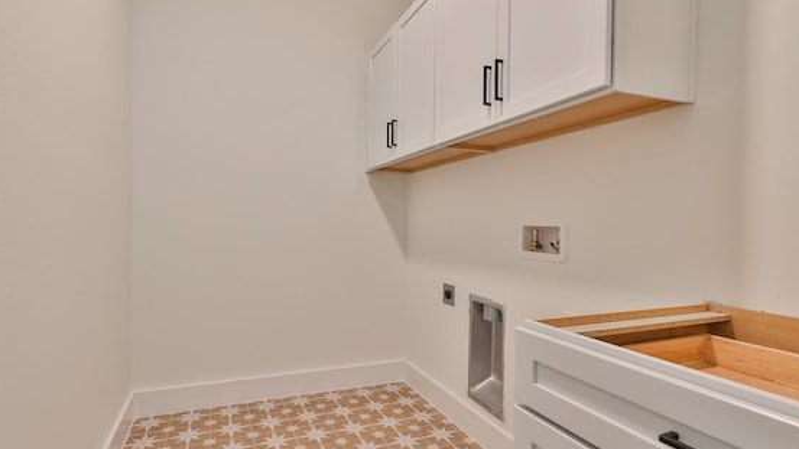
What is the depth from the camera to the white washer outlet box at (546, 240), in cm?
177.1
